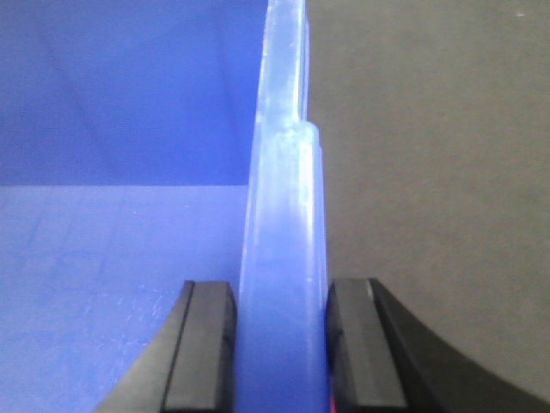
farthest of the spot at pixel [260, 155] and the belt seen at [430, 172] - The belt seen at [430, 172]
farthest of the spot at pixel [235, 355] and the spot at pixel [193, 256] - The spot at pixel [193, 256]
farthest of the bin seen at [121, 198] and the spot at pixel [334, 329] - The bin seen at [121, 198]
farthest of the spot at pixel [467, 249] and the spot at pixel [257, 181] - The spot at pixel [467, 249]
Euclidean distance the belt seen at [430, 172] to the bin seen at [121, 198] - 16.9 inches
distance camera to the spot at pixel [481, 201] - 22.8 inches
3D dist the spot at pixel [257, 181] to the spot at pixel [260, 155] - 0.4 inches
